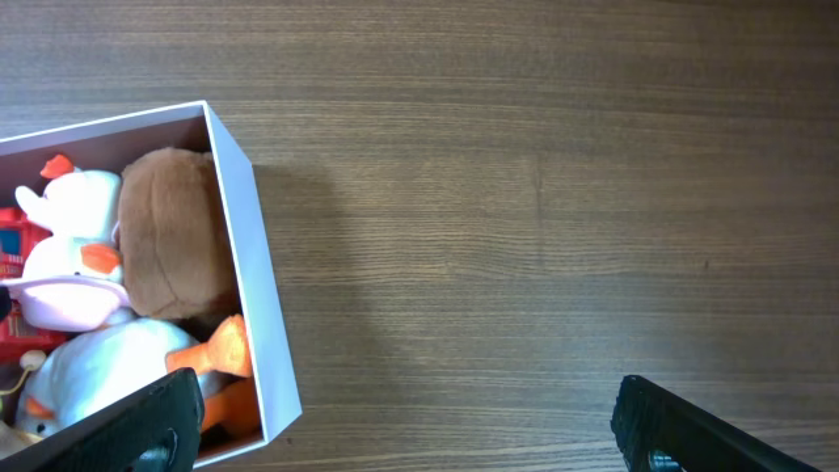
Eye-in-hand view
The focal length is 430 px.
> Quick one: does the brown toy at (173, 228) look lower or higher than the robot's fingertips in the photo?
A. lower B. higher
B
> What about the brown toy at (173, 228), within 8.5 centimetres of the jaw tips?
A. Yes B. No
B
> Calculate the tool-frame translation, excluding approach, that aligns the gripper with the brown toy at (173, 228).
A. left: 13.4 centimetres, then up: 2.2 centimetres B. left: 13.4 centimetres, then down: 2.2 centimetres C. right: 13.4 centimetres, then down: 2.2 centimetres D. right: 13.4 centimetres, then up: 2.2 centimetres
B
